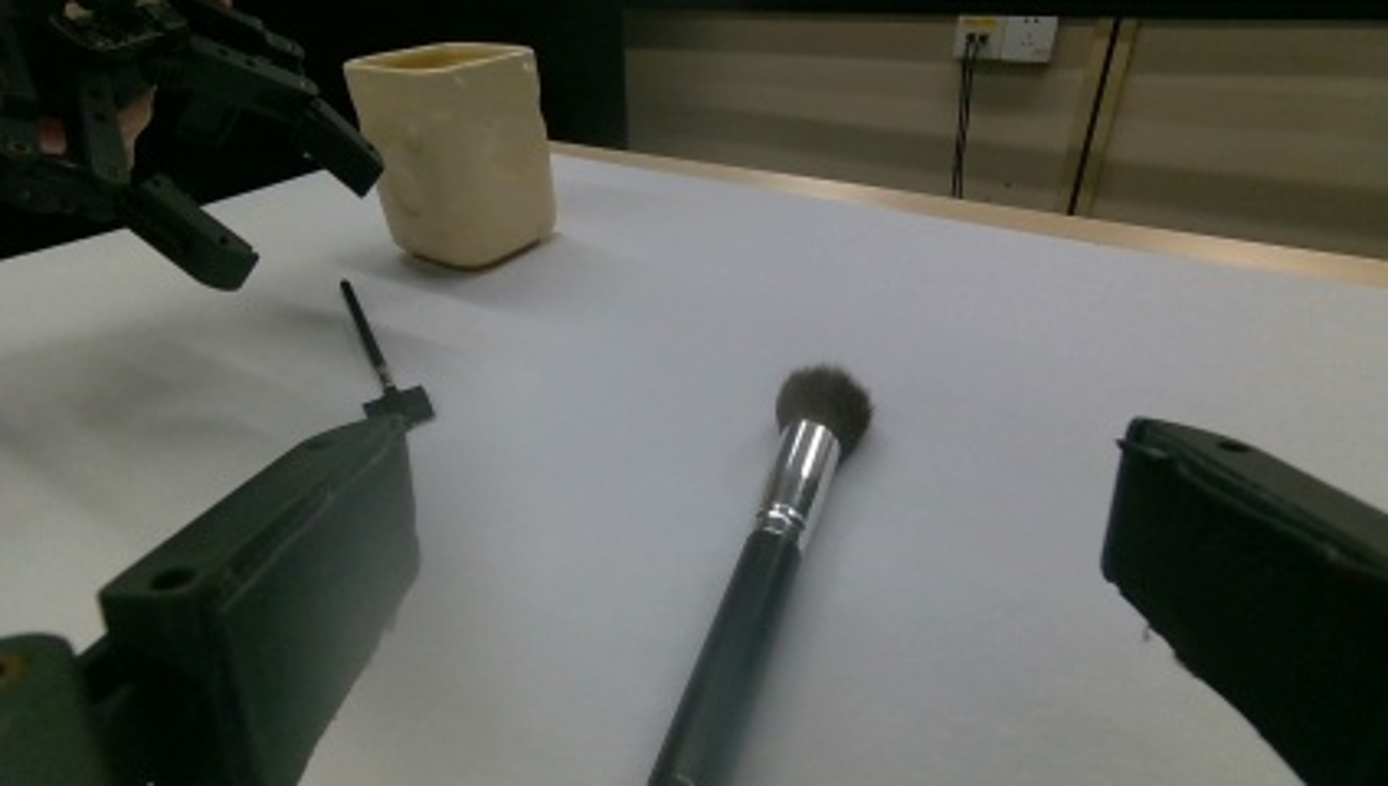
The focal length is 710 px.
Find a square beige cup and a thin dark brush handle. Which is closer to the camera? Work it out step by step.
Square beige cup: pixel (446, 96), depth: about 35.3 cm
Thin dark brush handle: pixel (702, 738), depth: about 15.6 cm
Depths: 15.6 < 35.3
Answer: thin dark brush handle
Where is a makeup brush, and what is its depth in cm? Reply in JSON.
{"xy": [823, 401], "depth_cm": 24.4}
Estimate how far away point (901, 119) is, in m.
1.449
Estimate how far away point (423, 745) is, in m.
0.172
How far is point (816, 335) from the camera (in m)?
0.326
